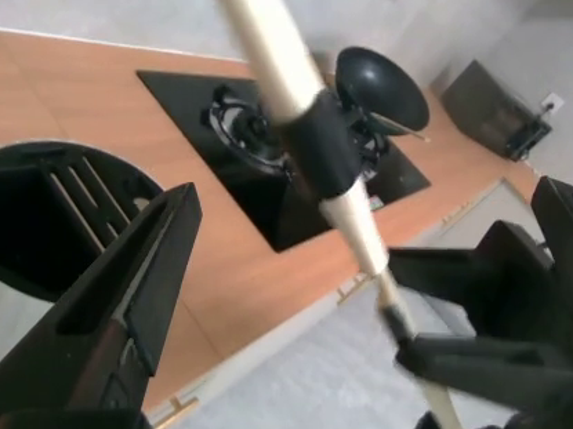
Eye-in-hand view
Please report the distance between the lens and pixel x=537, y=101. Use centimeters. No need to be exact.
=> 171 cm
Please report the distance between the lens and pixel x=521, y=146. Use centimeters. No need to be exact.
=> 165 cm
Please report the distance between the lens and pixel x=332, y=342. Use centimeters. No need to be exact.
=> 181 cm
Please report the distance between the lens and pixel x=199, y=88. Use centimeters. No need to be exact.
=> 87 cm
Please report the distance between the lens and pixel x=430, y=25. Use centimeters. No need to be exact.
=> 139 cm
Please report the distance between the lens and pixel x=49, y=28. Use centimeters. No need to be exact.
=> 72 cm
